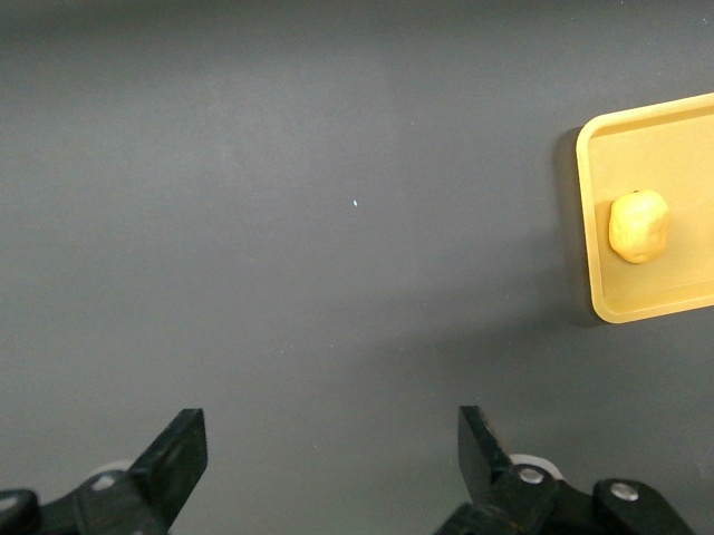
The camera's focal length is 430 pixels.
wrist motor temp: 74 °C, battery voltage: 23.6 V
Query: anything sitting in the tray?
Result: Yes, there's a single lumpy, rounded item in it.
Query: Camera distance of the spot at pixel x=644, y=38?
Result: roughly 52.7cm
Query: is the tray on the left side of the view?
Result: No, the tray is on the right side.
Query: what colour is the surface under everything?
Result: Dark grey.
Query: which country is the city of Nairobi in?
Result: Kenya
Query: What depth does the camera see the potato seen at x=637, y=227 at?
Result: roughly 51.4cm
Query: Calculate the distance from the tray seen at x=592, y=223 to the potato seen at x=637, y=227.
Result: roughly 4.8cm
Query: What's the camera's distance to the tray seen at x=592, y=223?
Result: roughly 53.7cm
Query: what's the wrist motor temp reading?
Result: 74 °C
